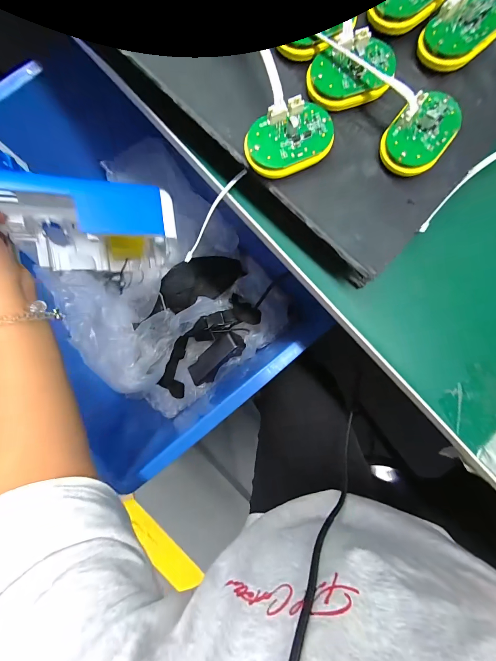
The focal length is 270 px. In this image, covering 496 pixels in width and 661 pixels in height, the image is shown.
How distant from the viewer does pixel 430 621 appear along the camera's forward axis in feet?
0.548

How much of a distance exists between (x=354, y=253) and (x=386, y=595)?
0.235 meters

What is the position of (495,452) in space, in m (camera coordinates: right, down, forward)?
(0.188, 0.093, 0.203)

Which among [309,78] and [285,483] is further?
[285,483]

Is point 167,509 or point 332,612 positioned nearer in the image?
point 332,612

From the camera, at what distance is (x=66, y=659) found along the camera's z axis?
134 millimetres

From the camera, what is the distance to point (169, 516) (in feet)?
2.926

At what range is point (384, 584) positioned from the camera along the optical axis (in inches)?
7.47

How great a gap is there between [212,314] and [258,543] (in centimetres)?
38.5

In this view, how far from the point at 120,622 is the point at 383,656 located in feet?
0.518

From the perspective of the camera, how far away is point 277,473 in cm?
45.6

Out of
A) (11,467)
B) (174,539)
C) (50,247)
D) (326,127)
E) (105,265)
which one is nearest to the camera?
(326,127)

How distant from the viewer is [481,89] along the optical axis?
183mm

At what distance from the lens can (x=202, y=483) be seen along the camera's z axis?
904 mm

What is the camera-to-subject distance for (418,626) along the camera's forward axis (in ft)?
0.554

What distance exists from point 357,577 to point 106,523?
0.191 metres

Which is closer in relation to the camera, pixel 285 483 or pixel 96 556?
pixel 96 556

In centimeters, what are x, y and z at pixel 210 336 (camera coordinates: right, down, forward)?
(-7.8, 1.3, 55.5)

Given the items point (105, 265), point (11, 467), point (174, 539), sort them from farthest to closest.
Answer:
1. point (174, 539)
2. point (105, 265)
3. point (11, 467)

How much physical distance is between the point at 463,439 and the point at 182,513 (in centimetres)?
95.3

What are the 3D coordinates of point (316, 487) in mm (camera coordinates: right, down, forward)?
(113, 260, 441)

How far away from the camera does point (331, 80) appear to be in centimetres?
16.3
